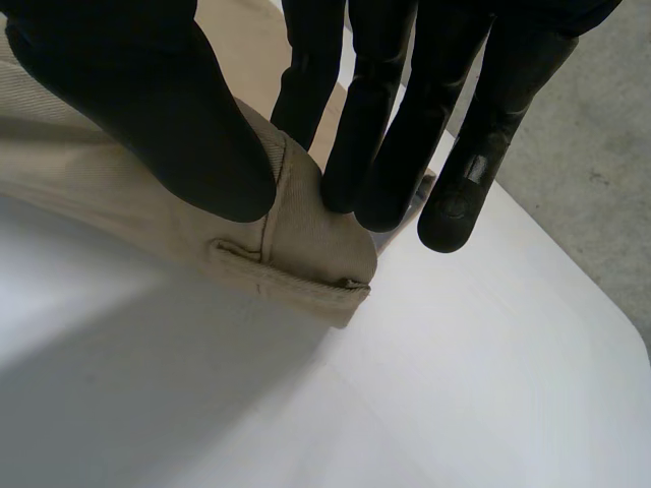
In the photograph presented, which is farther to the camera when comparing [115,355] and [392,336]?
[392,336]

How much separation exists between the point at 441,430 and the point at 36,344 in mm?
222

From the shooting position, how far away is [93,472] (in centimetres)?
14.1

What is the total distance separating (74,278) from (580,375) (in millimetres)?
455

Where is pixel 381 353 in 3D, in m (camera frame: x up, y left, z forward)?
(-0.072, -0.038, 0.257)

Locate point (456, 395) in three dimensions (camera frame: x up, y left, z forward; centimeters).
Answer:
(-10.7, -9.3, 27.5)

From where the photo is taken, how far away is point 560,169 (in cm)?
61.5

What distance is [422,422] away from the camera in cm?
24.2

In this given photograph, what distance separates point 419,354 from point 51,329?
21.7 centimetres

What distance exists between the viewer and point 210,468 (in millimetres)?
163

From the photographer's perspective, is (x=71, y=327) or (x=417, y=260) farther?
(x=417, y=260)

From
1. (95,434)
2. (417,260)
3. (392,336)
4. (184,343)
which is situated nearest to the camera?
(95,434)

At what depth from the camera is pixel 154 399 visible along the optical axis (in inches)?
6.56

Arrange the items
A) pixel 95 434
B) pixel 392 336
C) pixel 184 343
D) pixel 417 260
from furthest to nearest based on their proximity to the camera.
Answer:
pixel 417 260 > pixel 392 336 > pixel 184 343 > pixel 95 434

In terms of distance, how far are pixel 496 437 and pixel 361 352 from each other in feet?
0.39

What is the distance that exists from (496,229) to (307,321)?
36.8cm

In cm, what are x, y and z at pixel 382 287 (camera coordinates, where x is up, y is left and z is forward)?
(-3.5, -4.5, 30.0)

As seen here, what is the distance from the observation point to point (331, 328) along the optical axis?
245 millimetres

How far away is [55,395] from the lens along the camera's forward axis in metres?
0.15

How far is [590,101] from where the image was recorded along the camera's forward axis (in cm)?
56.7

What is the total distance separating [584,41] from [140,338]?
659mm

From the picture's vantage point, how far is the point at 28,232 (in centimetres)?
17.7

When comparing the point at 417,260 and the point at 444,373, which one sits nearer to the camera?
the point at 444,373
